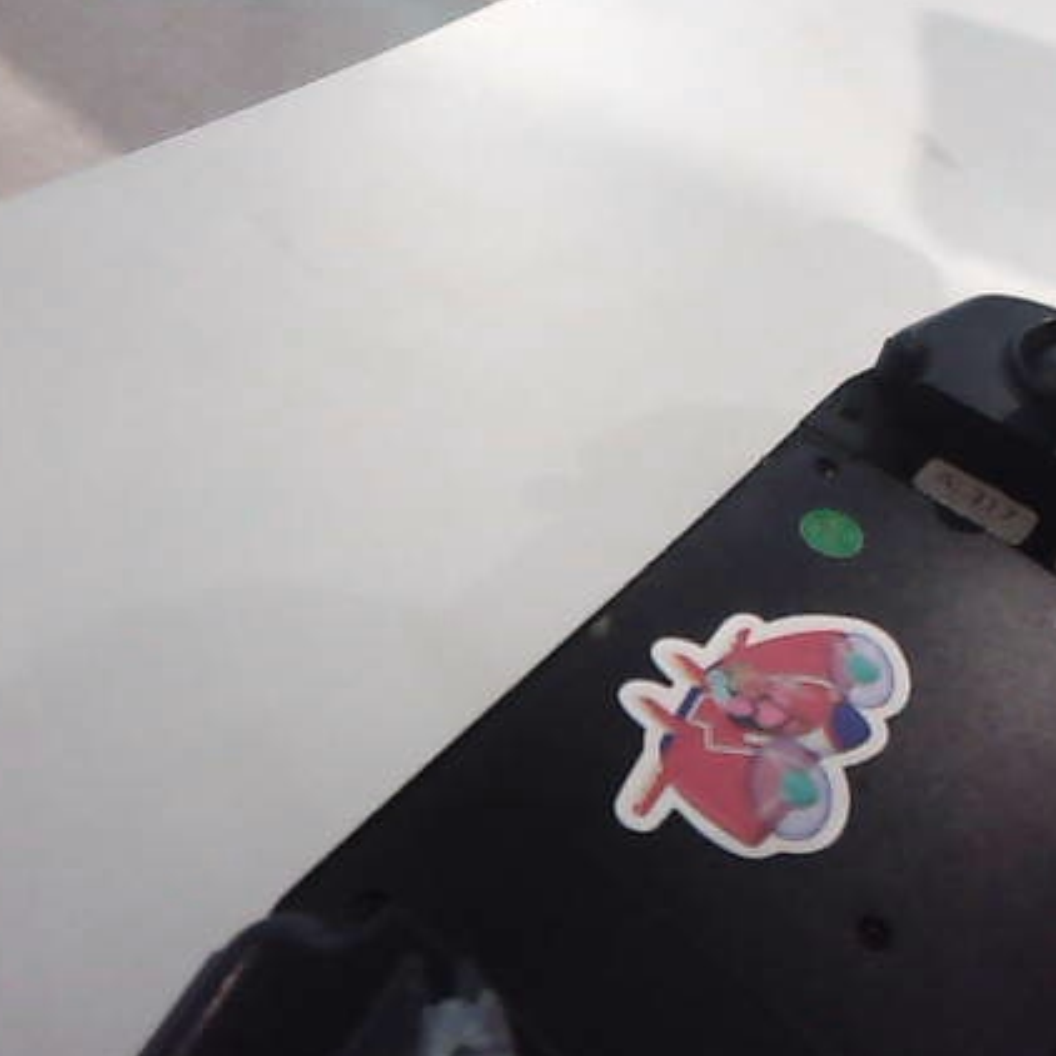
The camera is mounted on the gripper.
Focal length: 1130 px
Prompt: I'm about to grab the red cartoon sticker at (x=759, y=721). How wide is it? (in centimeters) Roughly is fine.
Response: Approximately 3 centimeters

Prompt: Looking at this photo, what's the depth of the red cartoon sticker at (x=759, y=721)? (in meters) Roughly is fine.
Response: Approximately 0.16 meters

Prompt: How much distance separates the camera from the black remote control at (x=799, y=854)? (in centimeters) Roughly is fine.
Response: Approximately 15 centimeters

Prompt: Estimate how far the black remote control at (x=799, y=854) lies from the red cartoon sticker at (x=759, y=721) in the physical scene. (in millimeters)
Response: Approximately 20 millimeters

